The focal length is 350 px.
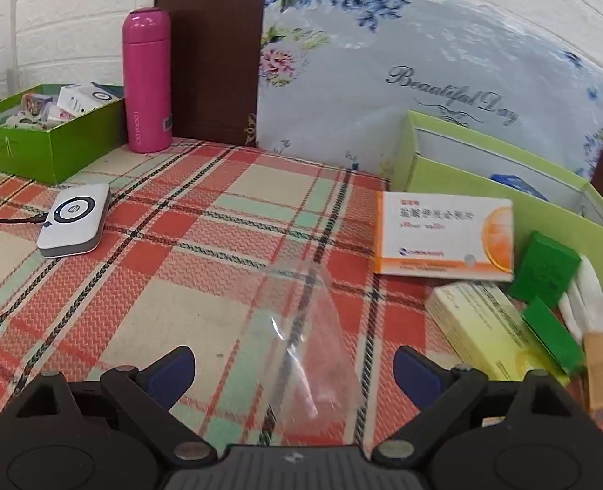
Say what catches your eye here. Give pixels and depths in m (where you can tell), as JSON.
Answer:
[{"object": "pink bottle", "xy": [147, 81], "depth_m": 0.366}, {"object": "cable", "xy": [9, 220]}, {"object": "clear plastic bag", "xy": [310, 323]}]

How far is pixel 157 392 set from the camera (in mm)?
99

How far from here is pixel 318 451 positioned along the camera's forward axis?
0.058m

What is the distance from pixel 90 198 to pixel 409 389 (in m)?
0.304

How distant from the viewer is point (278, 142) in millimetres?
450

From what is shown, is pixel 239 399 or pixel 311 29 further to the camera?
pixel 311 29

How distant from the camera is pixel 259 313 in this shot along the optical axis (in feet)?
0.756

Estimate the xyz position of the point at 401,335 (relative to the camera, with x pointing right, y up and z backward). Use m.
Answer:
(0.071, -0.063, -0.231)

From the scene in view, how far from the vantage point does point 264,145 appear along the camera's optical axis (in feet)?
1.498

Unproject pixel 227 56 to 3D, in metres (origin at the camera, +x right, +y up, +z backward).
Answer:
(-0.092, 0.244, -0.391)

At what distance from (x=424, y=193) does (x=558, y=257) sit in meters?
0.138

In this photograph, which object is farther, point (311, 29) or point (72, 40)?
point (72, 40)

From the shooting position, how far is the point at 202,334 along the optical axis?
0.209 metres

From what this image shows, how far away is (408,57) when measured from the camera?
0.349m

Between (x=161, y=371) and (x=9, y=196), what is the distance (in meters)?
0.364

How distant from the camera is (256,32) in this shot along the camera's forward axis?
36.7 centimetres

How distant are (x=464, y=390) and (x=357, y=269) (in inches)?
7.82

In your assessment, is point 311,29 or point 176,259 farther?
point 311,29
